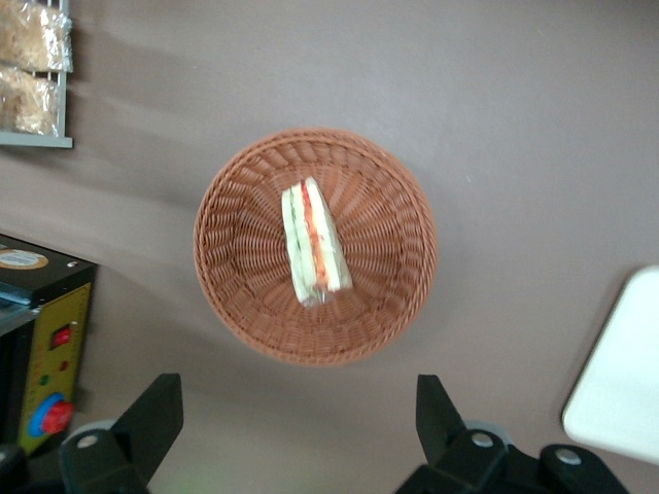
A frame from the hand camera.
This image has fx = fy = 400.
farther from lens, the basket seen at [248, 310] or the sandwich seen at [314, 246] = basket
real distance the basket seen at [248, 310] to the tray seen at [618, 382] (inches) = 20.5
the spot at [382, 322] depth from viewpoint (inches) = 20.1
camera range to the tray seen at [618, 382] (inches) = 21.8
